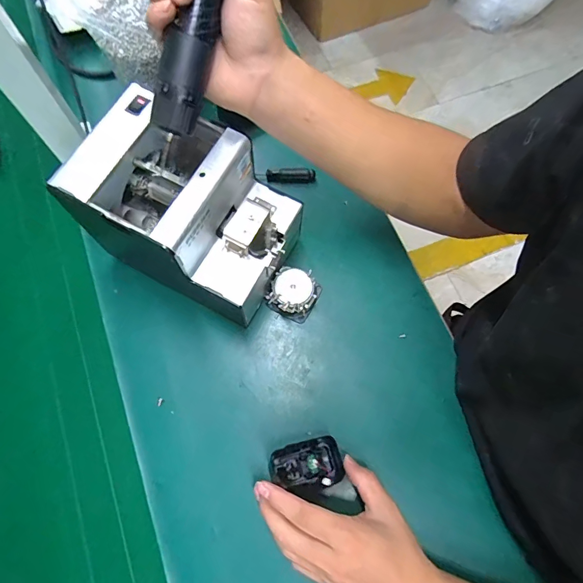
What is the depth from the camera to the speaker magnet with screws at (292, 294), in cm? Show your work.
Edges: (310, 271), (286, 318)
True size parallel to the image plane ≈ 5.7 cm
Size in the image = √((310 − 286)² + (318 − 271)²) = 53 px
Focal length ≈ 410 px
Depth = focal length × true size ÷ size in the image = 410 × 5.7 ÷ 53 = 44.1 cm
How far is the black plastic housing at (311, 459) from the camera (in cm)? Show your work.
Edges: (269, 463), (343, 464)
True size parallel to the image plane ≈ 7.1 cm
Size in the image = √((343 − 269)² + (464 − 463)²) = 74 px
Depth = focal length × true size ÷ size in the image = 410 × 7.1 ÷ 74 = 39.3 cm
